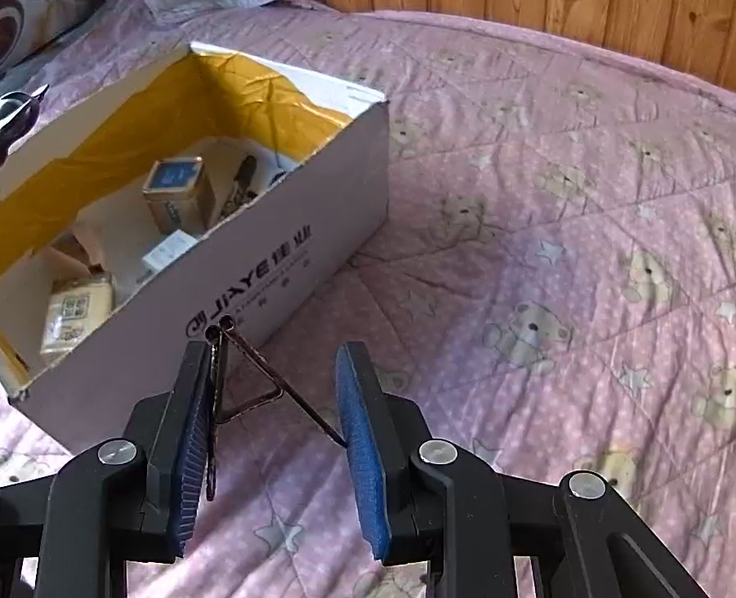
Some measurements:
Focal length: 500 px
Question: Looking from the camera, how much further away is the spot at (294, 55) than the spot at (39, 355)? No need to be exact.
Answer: 31 centimeters

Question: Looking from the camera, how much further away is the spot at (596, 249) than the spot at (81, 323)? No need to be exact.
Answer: 8 centimeters

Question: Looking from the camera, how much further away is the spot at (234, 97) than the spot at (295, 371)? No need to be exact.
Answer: 9 centimeters

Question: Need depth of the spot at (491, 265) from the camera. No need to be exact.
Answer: 39 centimeters

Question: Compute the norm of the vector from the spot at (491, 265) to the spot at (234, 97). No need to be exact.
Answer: 28 centimeters

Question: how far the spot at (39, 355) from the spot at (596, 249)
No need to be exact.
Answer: 45 centimeters

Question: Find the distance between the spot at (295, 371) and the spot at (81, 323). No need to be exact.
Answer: 16 centimeters

